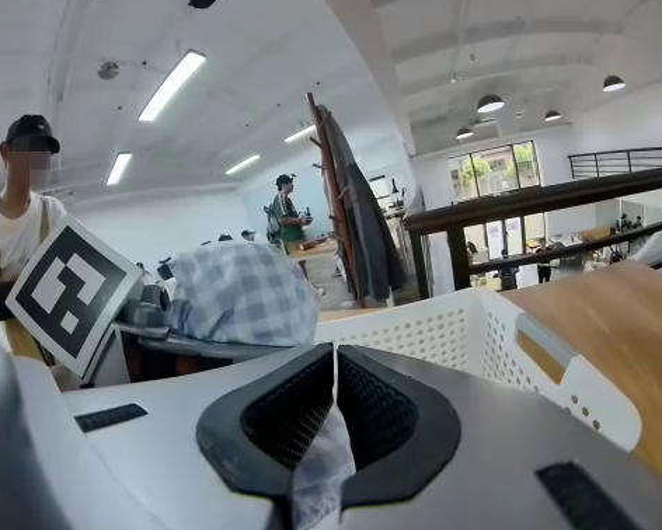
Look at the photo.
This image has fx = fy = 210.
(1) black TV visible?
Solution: No
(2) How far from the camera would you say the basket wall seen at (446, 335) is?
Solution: 0.27 m
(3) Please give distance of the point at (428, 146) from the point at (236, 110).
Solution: 5.39 m
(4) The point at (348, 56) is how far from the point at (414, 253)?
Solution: 4.00 m
